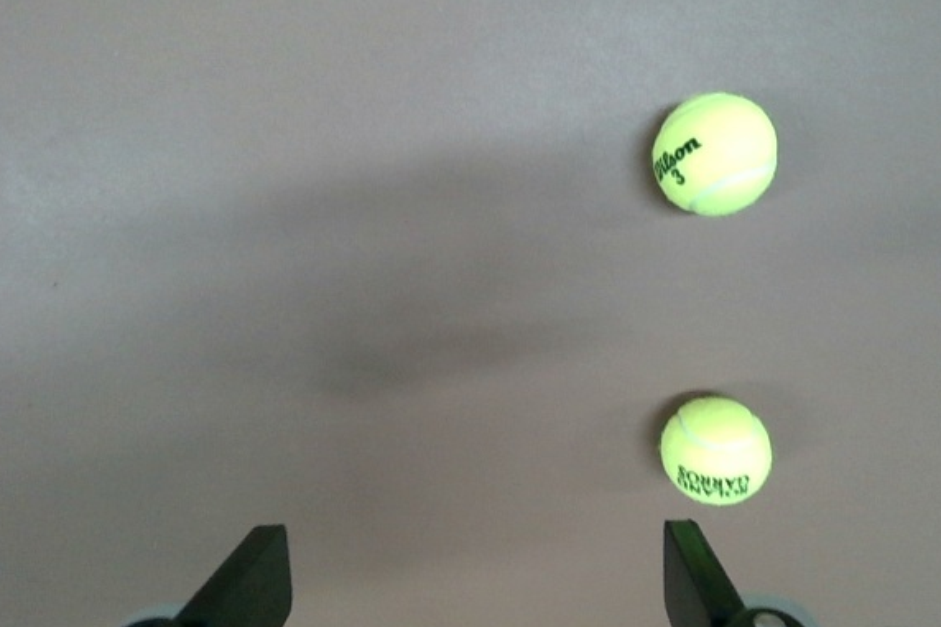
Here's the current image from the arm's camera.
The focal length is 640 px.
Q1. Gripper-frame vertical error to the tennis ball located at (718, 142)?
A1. up by 12.3cm

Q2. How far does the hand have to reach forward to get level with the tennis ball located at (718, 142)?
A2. approx. 18.6cm

